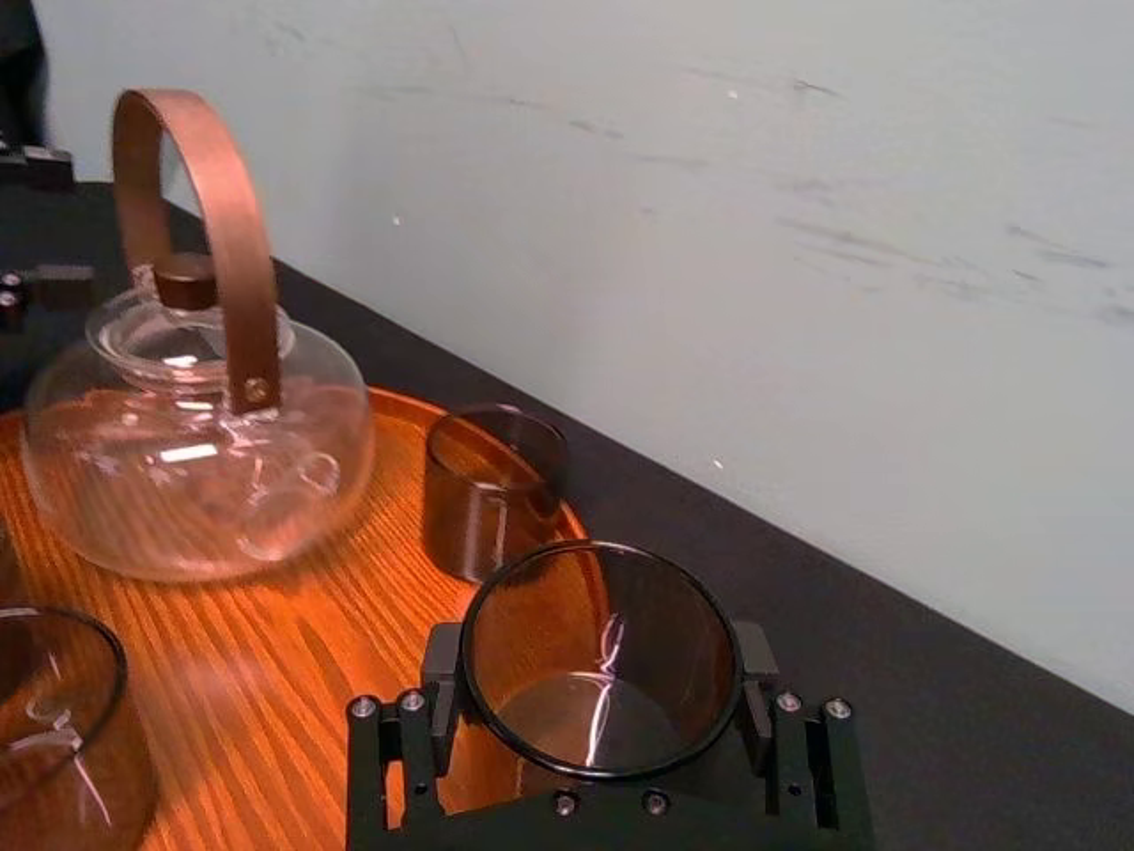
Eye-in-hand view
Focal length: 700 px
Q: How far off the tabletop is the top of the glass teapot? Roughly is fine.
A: 184 mm.
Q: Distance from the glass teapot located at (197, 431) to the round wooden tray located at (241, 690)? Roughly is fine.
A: 99 mm.
